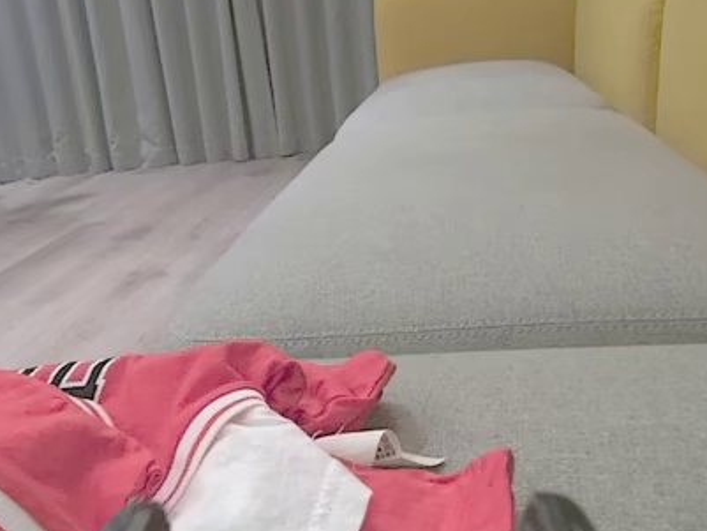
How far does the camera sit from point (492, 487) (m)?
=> 0.275 metres
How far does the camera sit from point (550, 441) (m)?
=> 0.348 metres
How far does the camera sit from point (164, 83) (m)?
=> 3.994 metres
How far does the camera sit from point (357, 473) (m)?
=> 0.284 metres
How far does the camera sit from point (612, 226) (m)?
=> 0.771 metres
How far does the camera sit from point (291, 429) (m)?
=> 0.280 metres
